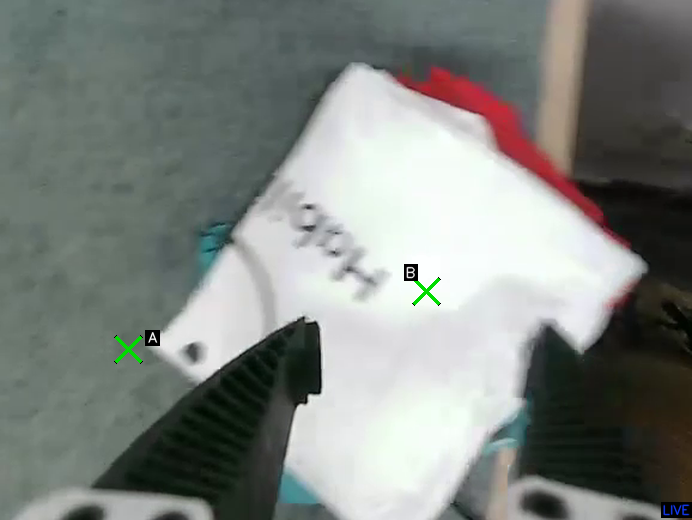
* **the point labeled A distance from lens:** 12 inches
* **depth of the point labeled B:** 10 inches
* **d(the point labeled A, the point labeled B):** 7 inches
